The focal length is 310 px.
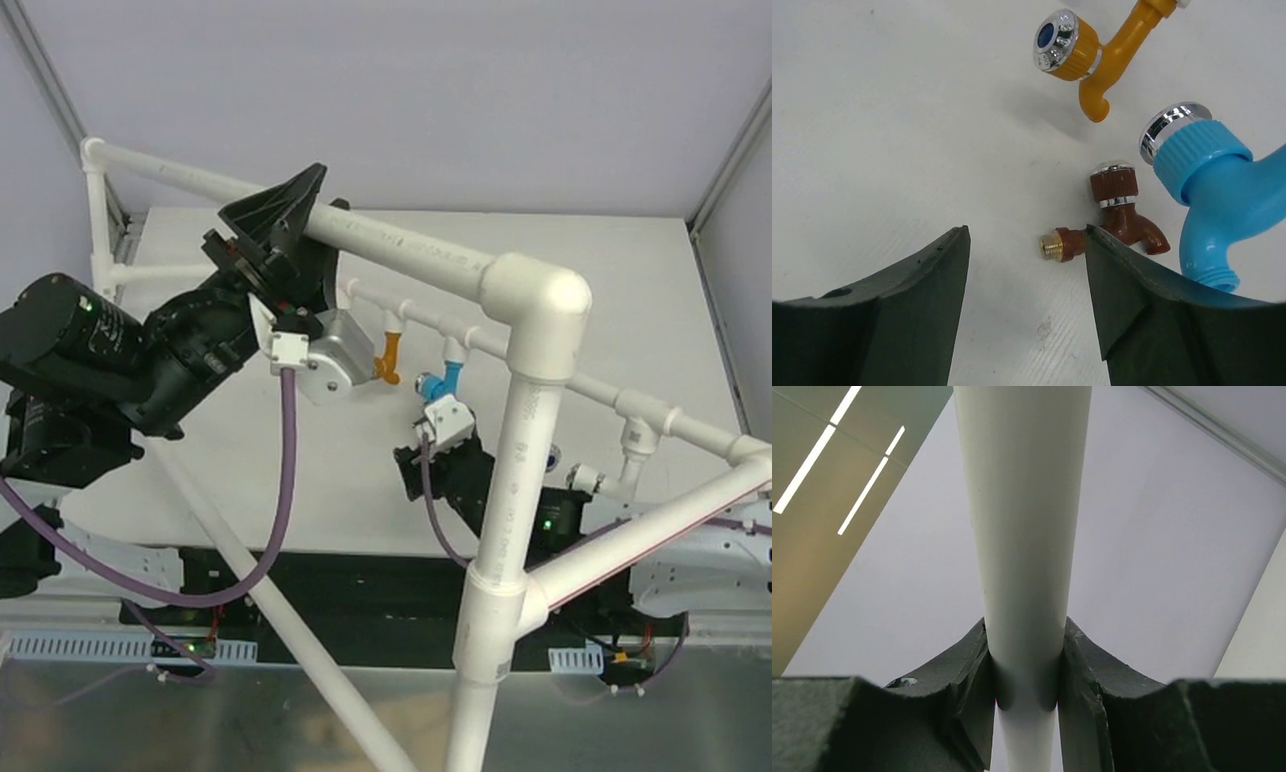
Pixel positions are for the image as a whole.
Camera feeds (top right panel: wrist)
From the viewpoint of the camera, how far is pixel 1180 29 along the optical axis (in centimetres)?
36.2

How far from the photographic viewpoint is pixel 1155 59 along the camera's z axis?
0.34 meters

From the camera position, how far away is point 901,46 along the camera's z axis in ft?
0.99

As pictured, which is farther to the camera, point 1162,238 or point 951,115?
point 951,115

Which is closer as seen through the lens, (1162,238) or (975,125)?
(1162,238)

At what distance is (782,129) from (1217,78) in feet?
1.42

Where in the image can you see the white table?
(893, 120)

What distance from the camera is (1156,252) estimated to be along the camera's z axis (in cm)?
25.6

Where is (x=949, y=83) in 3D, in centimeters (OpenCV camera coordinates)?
(-7.6, -10.8, 29.7)

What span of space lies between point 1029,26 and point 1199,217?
0.885 ft

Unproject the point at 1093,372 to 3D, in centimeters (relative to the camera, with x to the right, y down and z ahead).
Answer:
(4.8, 13.1, 23.3)

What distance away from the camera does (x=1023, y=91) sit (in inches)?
12.00

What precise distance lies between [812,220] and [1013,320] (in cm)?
17.5

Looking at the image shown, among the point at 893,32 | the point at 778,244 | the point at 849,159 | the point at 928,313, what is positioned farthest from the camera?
the point at 893,32

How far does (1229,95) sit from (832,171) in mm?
400

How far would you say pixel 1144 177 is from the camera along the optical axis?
0.29 m

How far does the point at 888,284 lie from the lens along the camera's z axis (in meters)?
0.08

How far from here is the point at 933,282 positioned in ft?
0.32
